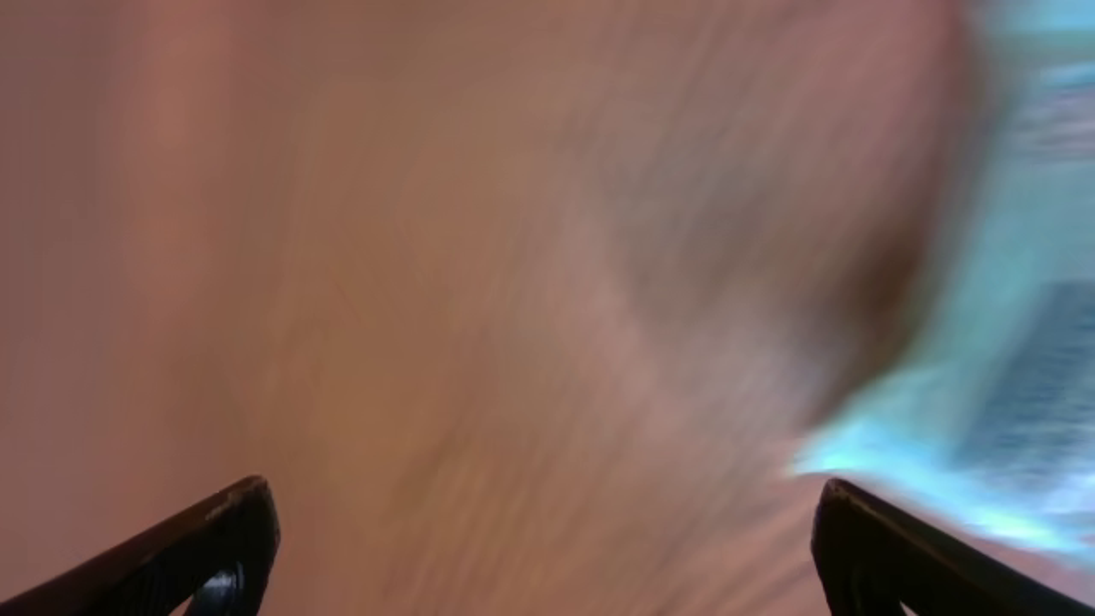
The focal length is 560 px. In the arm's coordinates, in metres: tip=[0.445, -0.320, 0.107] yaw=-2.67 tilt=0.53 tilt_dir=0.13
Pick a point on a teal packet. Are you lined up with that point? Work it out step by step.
Teal packet: at (964, 433)
Spot straight below the gripper: (696, 342)
Offset right in the image ~ 0.075 m
Offset up in the image ~ -0.014 m
Image right, in the arm's axes = (cos(yaw), sin(yaw)) = (cos(-2.67), sin(-2.67)) = (-0.891, -0.454)
Image up, in the arm's axes = (-sin(yaw), cos(yaw)) = (0.454, -0.891)
Move = offset right * image right + offset up * image up = 0.075 * (-0.891, -0.454) + (-0.014) * (0.454, -0.891) = (-0.073, -0.022) m
Target = tip + move = (0.445, -0.320) + (-0.073, -0.022) = (0.372, -0.342) m
Length of the move = sqrt((-0.073)**2 + (-0.022)**2) = 0.076 m
Lined up (within 0.02 m)? 0.076 >= 0.02, so no
